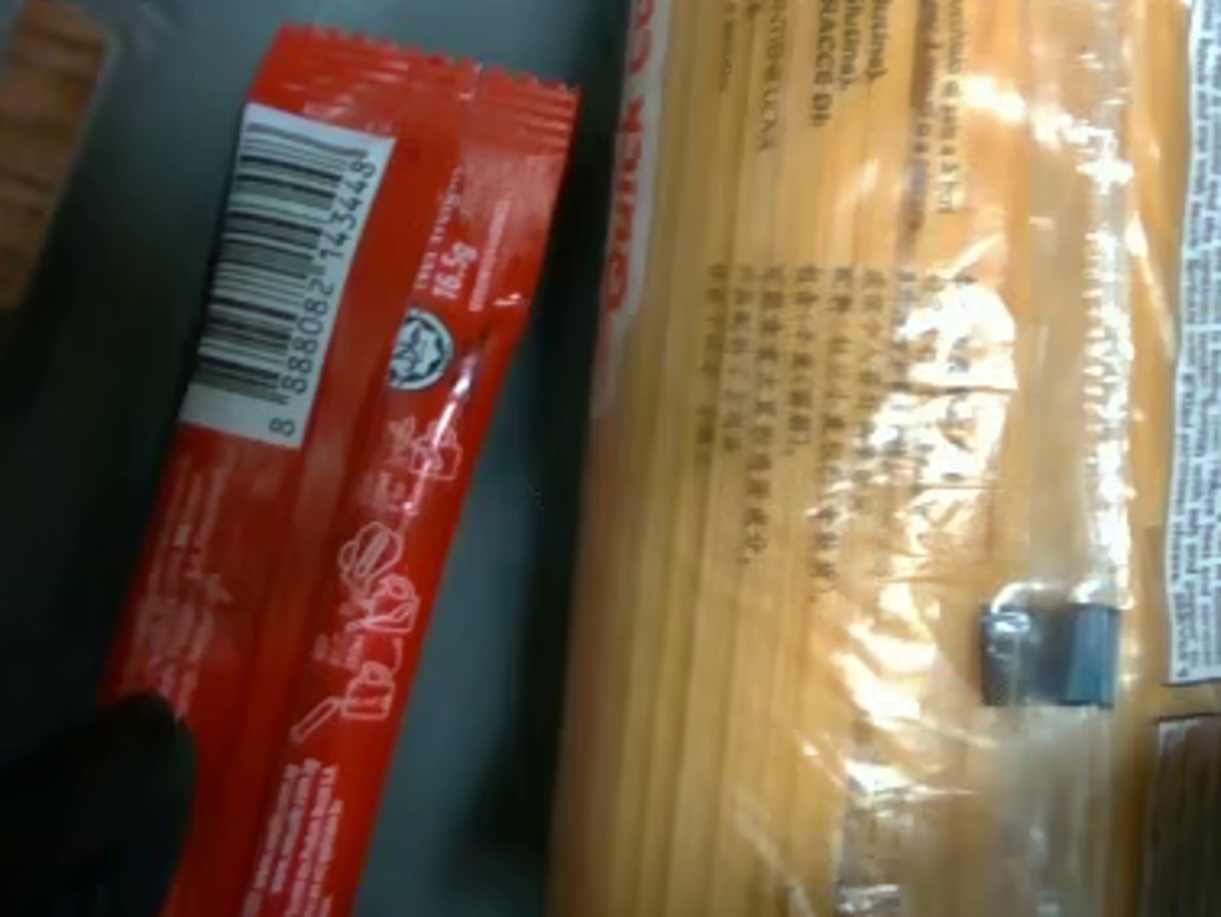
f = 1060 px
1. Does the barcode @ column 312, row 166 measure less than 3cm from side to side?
Yep
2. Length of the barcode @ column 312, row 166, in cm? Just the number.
3.0
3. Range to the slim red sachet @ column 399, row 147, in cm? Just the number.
9.8
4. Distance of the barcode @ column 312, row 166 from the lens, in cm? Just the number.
9.7
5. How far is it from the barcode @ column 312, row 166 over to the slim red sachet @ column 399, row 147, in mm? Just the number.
8
